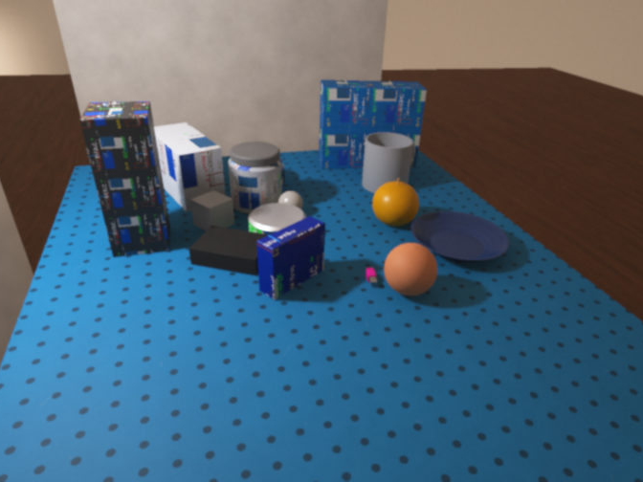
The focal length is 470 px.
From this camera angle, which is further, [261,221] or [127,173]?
[261,221]

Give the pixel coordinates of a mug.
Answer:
(387, 159)

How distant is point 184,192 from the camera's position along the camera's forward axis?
0.75 m

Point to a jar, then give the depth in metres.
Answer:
[254, 175], 0.723 metres

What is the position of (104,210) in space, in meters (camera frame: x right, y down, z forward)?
(-0.277, -0.039, 0.615)

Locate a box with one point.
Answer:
[188,163]

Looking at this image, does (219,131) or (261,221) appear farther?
(219,131)

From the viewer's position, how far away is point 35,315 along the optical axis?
1.797 ft

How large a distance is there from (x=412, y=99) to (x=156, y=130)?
0.47m

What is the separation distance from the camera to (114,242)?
64.0 cm

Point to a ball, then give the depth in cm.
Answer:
(410, 269), 55.1 cm

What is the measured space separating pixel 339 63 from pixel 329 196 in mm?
513

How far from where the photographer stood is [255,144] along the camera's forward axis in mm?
764

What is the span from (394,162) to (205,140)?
323 millimetres

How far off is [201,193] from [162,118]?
46.6 centimetres

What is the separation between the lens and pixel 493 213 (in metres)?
0.80

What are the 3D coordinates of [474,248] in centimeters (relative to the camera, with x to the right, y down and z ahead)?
(22.9, 1.1, 68.8)

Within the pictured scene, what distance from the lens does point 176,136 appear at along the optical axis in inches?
31.06

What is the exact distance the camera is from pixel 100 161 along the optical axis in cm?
58.3

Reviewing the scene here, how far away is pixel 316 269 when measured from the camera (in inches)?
24.44

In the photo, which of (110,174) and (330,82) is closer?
(110,174)
